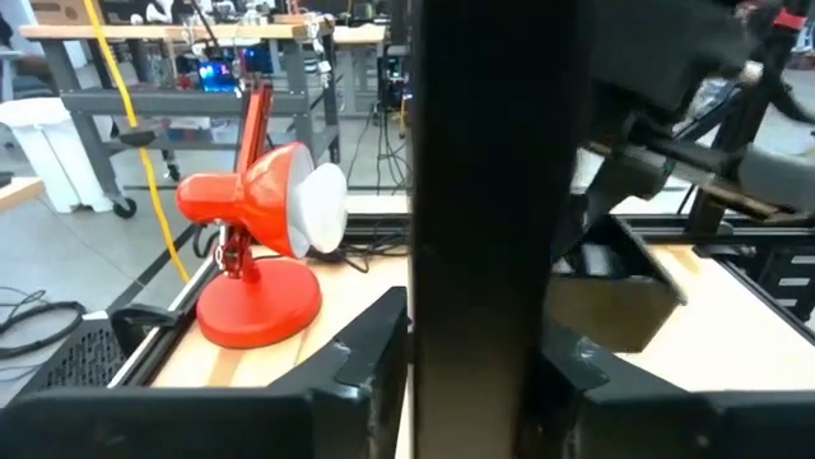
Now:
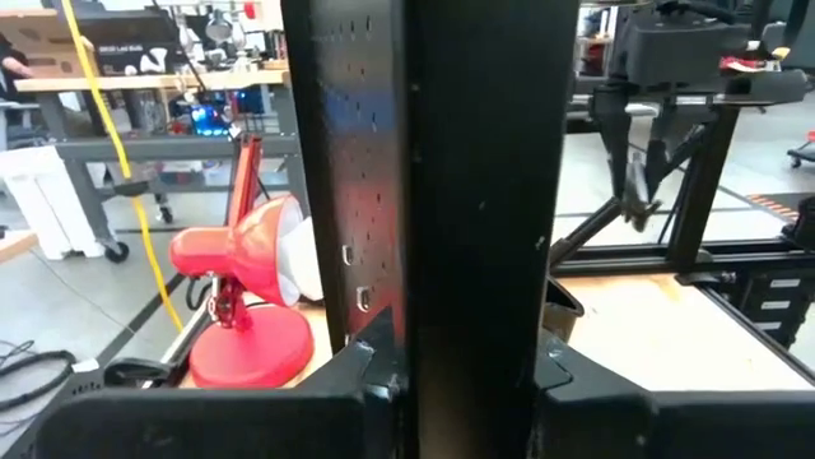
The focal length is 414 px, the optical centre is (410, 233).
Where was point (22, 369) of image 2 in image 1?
[33, 317]
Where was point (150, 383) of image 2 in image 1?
[157, 330]
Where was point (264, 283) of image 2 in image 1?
[273, 233]
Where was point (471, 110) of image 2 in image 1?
moved
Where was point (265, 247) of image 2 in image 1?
[274, 196]
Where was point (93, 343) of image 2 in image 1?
[104, 295]
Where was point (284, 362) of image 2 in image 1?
[292, 315]
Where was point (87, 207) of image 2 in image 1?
[94, 161]
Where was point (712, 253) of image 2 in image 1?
[734, 225]
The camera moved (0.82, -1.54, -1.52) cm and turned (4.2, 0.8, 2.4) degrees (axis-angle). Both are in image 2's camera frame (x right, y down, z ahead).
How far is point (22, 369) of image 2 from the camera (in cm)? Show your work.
In image 1: (33, 317)
Lens distortion: small
Without the rotation = (33, 317) rotated by (-4.2, -0.8, -2.4) degrees = (19, 367)
Disparity in x = 19 − 22 = -3 px, too small to triangulate
Depth ≈ 163.1 cm
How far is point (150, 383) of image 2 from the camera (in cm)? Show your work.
In image 1: (157, 330)
Lens distortion: small
Without the rotation = (157, 330) rotated by (-4.2, -0.8, -2.4) degrees = (149, 375)
Disparity in y = 375 − 383 = -8 px, too small to triangulate
Depth ≈ 45.5 cm
